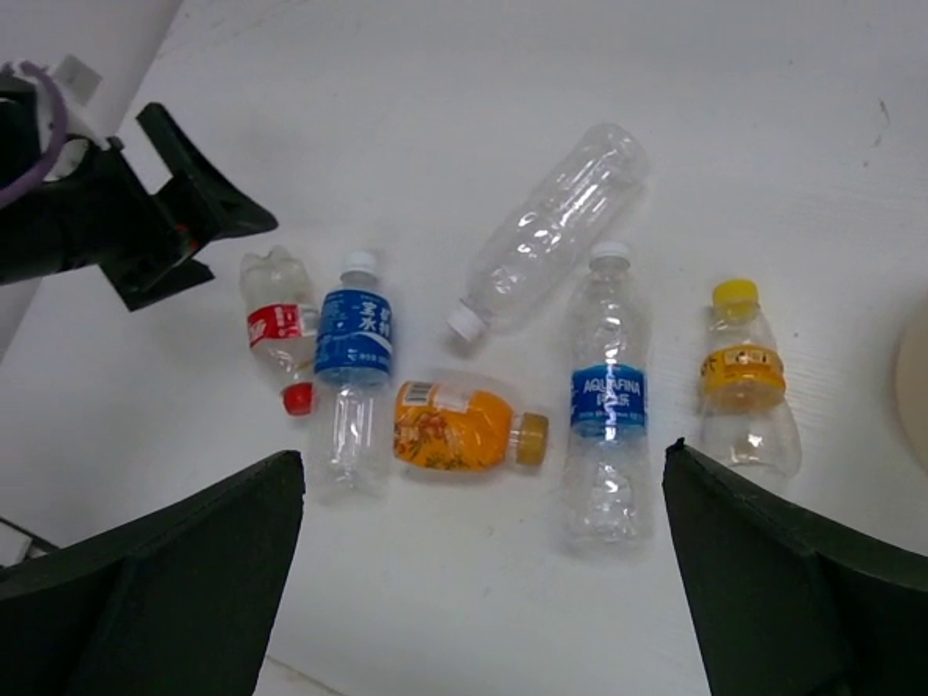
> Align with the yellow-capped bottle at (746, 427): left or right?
Right
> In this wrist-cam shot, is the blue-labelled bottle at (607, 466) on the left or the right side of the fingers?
Right
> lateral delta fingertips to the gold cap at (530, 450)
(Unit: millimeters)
Right: 25 mm
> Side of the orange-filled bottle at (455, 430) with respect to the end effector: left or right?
Left
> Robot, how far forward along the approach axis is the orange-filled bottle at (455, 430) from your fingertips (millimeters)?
Approx. 187 mm
